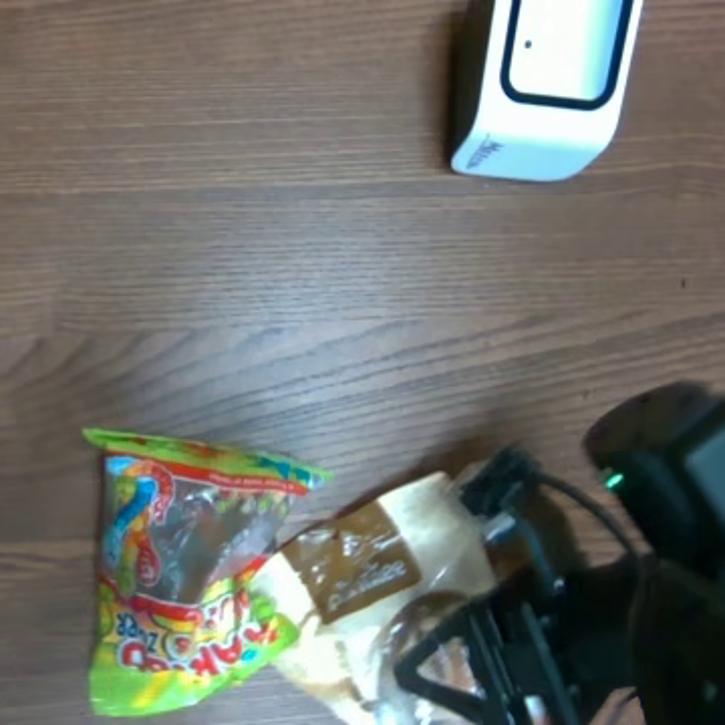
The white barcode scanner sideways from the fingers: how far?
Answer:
right 15.4 cm
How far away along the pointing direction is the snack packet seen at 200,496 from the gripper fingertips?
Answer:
about 23.0 cm
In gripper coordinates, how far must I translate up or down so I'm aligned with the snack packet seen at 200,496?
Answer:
down 15.8 cm
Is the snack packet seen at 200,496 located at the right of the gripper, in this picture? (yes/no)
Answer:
no
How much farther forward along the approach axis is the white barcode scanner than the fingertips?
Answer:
about 34.7 cm
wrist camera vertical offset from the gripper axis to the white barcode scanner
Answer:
up 7.1 cm
